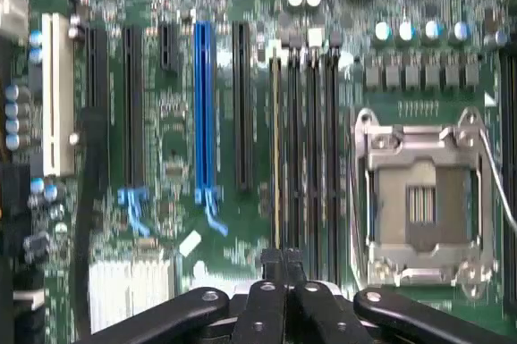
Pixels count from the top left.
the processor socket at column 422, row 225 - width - 3 inches.
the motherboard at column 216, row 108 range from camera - 8 inches.
